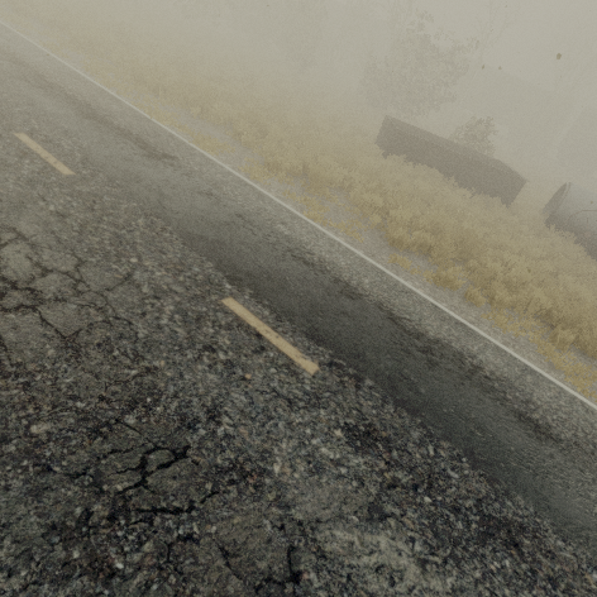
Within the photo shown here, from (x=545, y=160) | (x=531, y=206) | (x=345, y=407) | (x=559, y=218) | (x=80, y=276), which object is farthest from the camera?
(x=545, y=160)

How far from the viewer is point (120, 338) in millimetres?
4144

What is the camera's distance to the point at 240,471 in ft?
11.0

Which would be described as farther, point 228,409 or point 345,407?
point 345,407

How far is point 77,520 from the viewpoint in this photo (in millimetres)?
2747

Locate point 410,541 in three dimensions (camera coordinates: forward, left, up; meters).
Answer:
(3.24, -0.95, -2.06)

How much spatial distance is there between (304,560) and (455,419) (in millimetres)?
2615

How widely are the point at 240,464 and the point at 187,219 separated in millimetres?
4358

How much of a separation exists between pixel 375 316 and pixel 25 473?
4.52 metres

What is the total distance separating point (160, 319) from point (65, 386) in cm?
122

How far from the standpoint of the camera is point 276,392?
4160mm

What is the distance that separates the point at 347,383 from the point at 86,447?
2.64 metres

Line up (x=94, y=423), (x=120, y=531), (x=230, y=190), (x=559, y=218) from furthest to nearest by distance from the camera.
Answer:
1. (x=559, y=218)
2. (x=230, y=190)
3. (x=94, y=423)
4. (x=120, y=531)

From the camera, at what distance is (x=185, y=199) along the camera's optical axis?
23.6 feet

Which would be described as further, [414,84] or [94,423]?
[414,84]

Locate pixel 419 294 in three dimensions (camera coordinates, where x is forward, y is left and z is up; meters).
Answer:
(7.36, -2.24, 0.06)

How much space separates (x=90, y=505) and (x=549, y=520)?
421 cm

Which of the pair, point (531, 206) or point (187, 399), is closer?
point (187, 399)

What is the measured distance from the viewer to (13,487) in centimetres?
281

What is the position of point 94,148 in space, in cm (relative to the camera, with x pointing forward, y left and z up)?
(765, 364, 266)

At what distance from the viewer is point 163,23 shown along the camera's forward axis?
82.4 ft

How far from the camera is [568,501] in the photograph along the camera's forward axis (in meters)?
4.15
